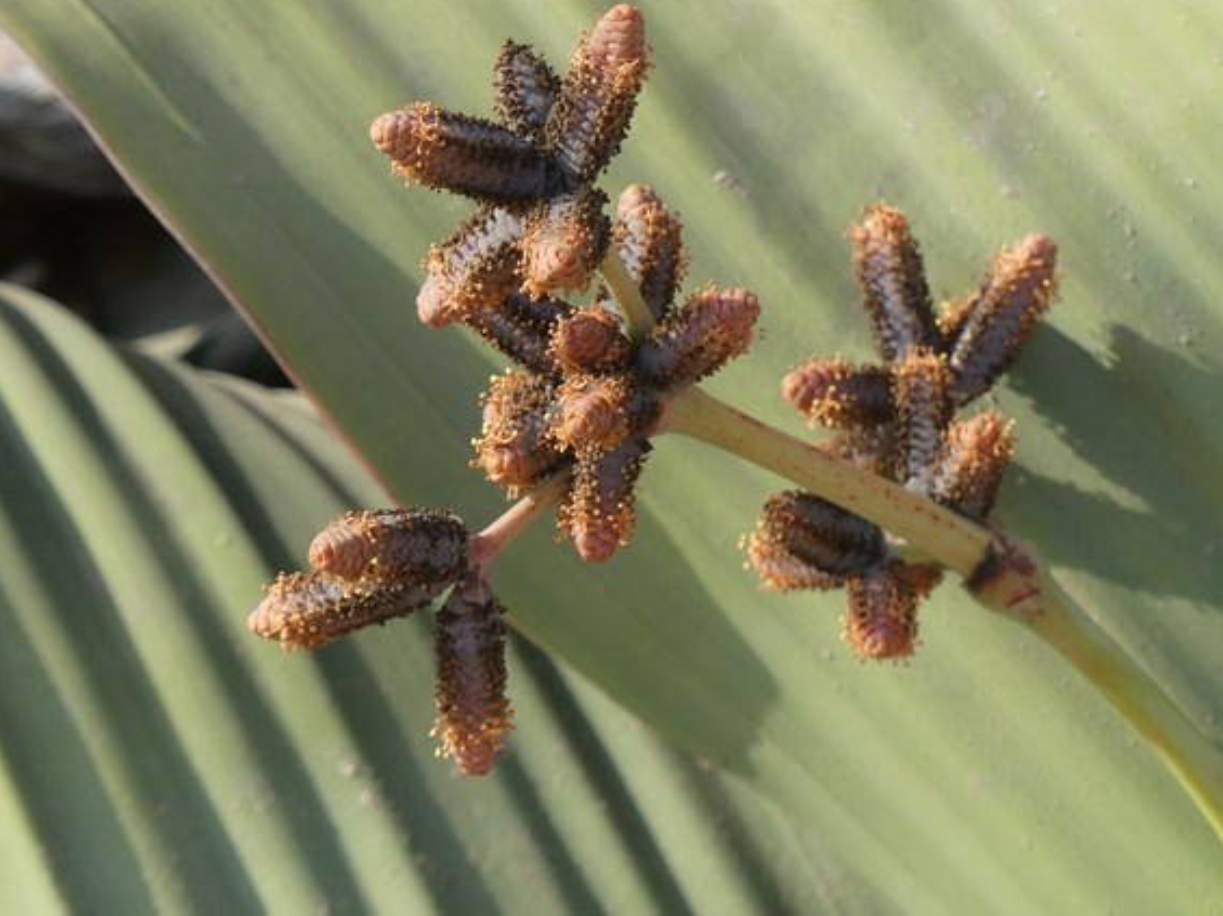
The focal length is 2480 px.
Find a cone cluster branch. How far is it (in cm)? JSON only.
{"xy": [648, 386], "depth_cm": 29.8}
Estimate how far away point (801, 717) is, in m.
0.401
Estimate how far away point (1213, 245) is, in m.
0.396
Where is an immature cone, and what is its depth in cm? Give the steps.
Position in the image: (470, 678)
Edge pixels: (470, 577), (472, 774)
Size in pixels = sqrt((472 - 470)**2 + (774 - 577)**2) = 197 px
True size ~ 2.5 cm
Depth = focal length * true size / size in pixels = 2480 * 2.5 / 197 = 31.5 cm
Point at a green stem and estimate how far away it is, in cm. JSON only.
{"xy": [1040, 616], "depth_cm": 34.3}
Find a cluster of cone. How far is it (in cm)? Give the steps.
Position in the image: (548, 349)
Edge pixels: (444, 752), (626, 5)
Size in pixels = sqrt((626 - 444)**2 + (752 - 5)**2) = 769 px
True size ~ 9.2 cm
Depth = focal length * true size / size in pixels = 2480 * 9.2 / 769 = 29.7 cm
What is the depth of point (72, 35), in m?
0.389
